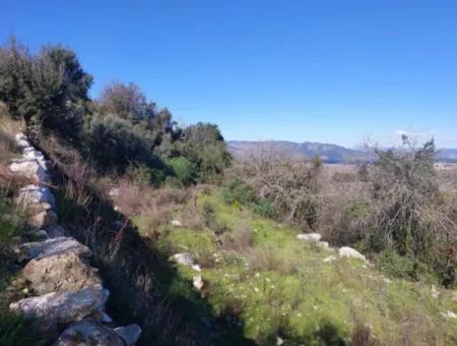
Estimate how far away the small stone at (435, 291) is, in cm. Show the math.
Edge pixels: (434, 285), (434, 298)
True span ≈ 22.9 cm
Span in pixels = 298 − 285 = 13 px
Focal length ≈ 320 px
Distance = focal length × true span / span in pixels = 320 × 22.9 / 13 = 563.7 cm
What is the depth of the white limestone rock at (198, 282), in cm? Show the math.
Edge pixels: (198, 275), (198, 290)
True span ≈ 25.3 cm
Span in pixels = 290 − 275 = 15 px
Distance = focal length × true span / span in pixels = 320 × 25.3 / 15 = 539.7 cm
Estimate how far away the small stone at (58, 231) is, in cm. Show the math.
Edge pixels: (46, 232), (65, 230)
True span ≈ 17.7 cm
Span in pixels = √((65 − 46)² + (232 − 230)²) = 19 px
Distance = focal length × true span / span in pixels = 320 × 17.7 / 19 = 298.1 cm
